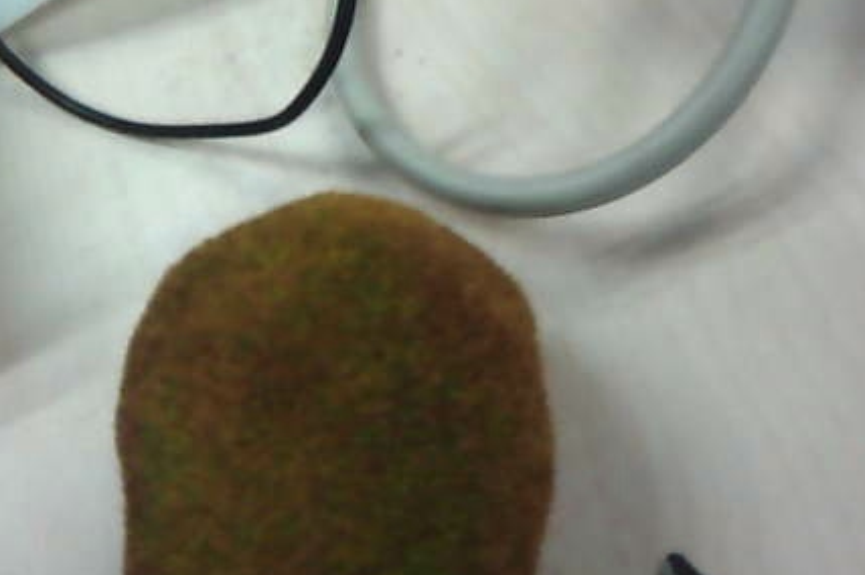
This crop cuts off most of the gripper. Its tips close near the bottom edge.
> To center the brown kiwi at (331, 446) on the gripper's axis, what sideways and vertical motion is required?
Right: 0.1 in, then up: 0.3 in.
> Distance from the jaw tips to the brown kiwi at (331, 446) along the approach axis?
0.4 in.
